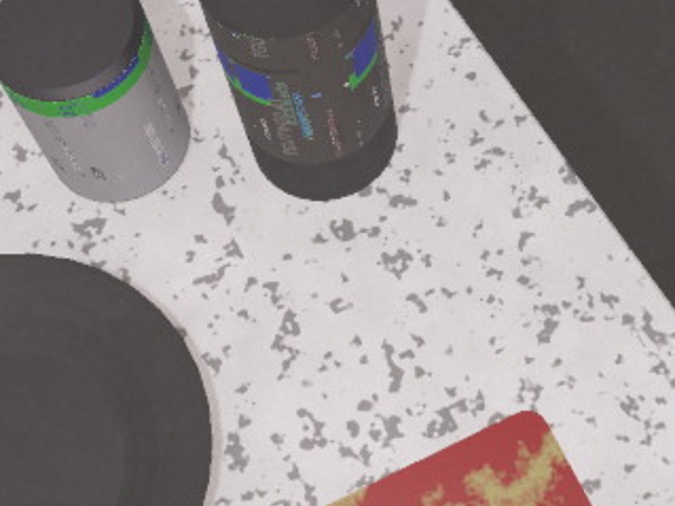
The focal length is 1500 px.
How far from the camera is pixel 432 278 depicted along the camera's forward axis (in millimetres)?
736

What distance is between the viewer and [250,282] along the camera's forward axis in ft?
2.451

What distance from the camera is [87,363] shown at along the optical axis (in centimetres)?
73.3

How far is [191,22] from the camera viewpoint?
0.816 meters

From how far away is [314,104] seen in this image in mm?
675

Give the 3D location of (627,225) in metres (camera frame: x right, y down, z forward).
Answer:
(0.339, -0.032, 1.743)

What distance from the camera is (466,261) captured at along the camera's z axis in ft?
2.421

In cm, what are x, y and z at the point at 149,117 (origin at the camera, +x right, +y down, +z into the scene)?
(-9.0, -6.5, 72.2)

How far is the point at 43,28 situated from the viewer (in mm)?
691

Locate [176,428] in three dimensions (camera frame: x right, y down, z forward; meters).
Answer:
(-0.074, 0.081, 0.703)

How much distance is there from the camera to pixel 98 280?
2.410ft

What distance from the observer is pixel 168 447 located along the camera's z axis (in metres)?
0.702
